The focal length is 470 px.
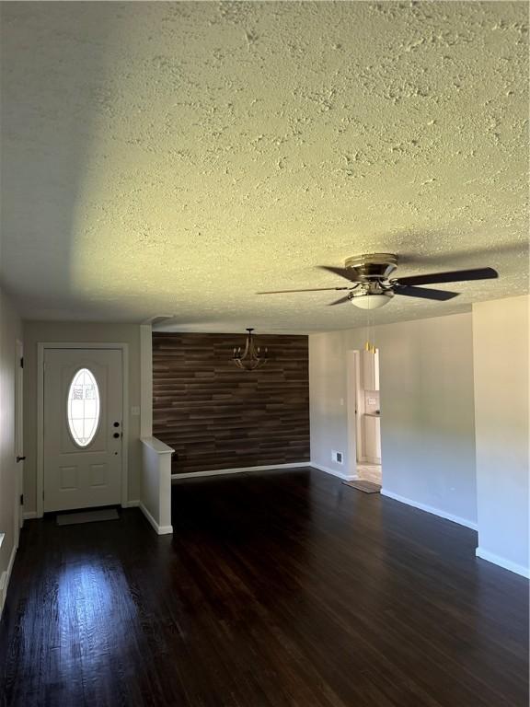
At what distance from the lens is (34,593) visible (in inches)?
145

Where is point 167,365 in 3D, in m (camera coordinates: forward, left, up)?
(7.61, 1.57, -0.19)

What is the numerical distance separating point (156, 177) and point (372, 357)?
790cm

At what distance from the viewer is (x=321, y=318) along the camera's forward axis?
568 cm

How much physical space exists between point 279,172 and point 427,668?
2.89m

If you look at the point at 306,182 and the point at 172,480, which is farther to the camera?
the point at 172,480

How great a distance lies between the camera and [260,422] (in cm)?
827

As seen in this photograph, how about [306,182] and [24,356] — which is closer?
[306,182]

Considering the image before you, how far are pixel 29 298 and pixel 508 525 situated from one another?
14.6ft

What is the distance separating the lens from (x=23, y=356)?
18.1 ft

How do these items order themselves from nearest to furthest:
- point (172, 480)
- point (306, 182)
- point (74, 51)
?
1. point (74, 51)
2. point (306, 182)
3. point (172, 480)

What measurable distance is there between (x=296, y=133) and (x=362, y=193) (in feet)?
1.59

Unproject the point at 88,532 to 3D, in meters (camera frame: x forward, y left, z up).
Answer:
(5.07, 1.90, -1.93)

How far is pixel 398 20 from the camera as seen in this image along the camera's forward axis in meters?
0.78

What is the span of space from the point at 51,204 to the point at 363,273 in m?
1.44

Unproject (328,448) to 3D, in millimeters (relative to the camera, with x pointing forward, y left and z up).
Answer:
(8023, -1091, -1625)

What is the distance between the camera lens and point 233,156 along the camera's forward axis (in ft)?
4.17

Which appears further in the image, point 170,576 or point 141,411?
point 141,411

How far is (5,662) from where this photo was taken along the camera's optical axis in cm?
282

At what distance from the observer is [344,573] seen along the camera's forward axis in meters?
4.07

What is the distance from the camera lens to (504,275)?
304cm

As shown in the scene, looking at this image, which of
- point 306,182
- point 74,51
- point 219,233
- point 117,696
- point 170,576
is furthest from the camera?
point 170,576

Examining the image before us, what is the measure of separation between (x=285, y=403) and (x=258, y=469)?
1242 millimetres
